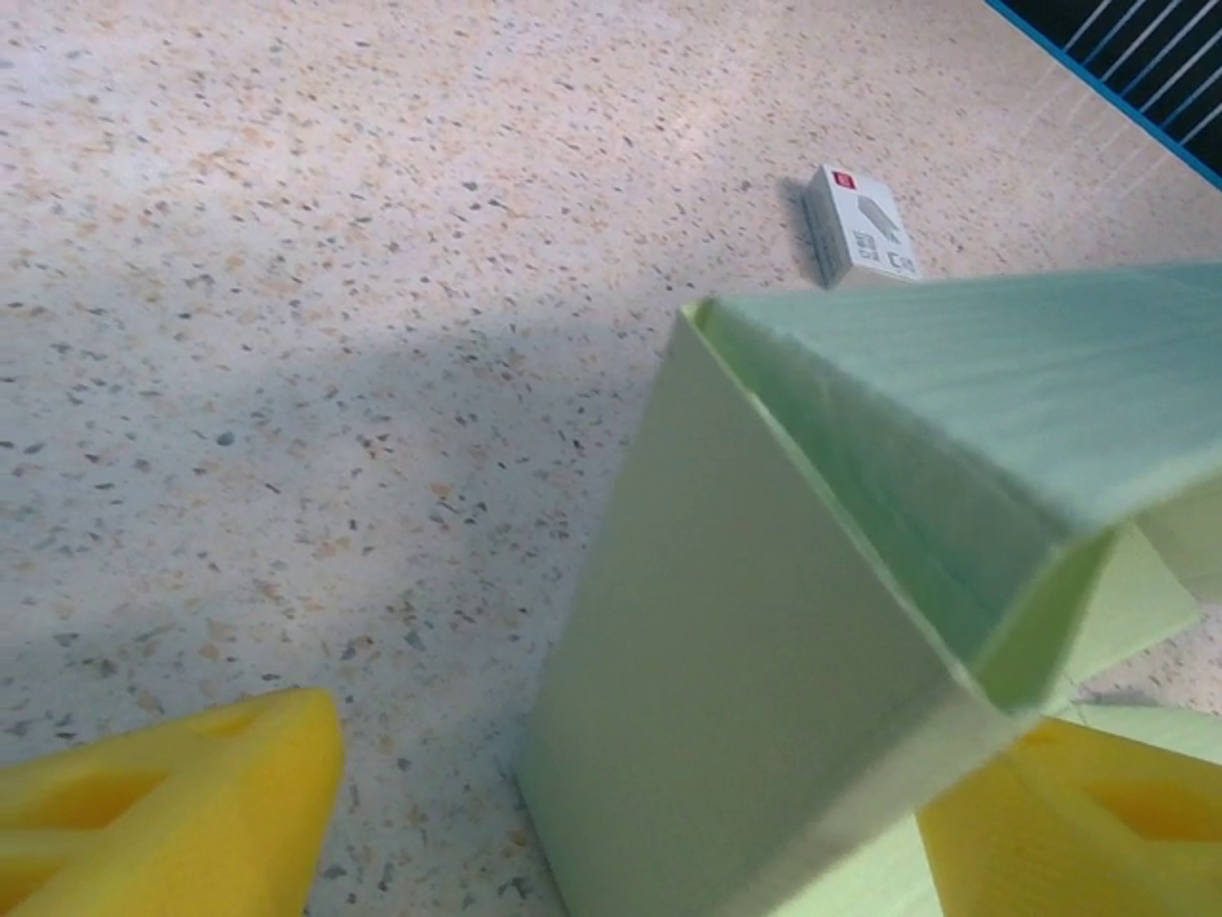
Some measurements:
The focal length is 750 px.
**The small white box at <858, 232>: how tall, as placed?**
About 16 millimeters

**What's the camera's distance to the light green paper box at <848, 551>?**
About 53 millimeters

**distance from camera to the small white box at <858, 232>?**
About 255 millimeters

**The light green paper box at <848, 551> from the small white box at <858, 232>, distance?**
About 229 millimeters

